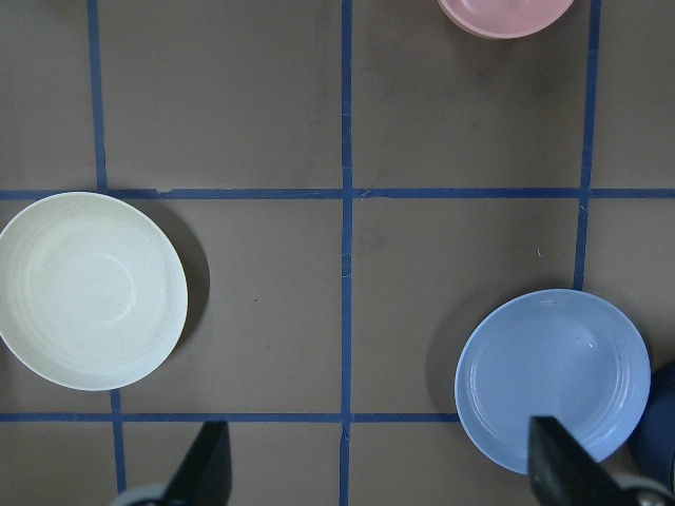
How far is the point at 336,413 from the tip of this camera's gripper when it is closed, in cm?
38.6

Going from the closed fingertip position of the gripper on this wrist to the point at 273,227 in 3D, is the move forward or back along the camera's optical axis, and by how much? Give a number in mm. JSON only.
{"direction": "forward", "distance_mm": 339}

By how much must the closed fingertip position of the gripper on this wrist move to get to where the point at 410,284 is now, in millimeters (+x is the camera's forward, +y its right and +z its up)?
(347, 62, 26)

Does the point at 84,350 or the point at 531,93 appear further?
the point at 84,350

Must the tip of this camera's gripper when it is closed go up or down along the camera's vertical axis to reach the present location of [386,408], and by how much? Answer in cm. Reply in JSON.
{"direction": "down", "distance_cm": 10.9}

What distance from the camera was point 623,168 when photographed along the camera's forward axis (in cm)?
48.8

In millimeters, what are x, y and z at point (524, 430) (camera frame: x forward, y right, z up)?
(522, 197, -189)

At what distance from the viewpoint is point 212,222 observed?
499 mm

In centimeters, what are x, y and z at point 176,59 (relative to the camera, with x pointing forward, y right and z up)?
(47.6, -15.8, 18.8)

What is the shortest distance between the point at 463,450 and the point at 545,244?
23.9 cm

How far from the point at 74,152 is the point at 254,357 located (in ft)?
0.91

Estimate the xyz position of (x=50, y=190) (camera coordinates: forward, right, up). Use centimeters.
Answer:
(49.5, -29.3, 6.4)

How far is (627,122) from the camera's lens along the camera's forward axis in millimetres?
482

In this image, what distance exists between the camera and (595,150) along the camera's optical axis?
486 mm

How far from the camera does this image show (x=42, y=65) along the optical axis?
0.48 metres

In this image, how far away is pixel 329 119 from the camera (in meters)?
0.48

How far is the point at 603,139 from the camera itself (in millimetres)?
484

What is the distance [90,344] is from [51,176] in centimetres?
17.6

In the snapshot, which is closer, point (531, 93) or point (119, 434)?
point (531, 93)

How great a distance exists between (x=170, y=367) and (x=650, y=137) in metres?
0.54

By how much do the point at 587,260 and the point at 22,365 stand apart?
1.982ft

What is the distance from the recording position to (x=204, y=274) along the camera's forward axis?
50.6 cm

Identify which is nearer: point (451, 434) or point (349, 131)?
point (349, 131)

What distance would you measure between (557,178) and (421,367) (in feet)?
0.78

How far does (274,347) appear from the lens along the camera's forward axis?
518mm
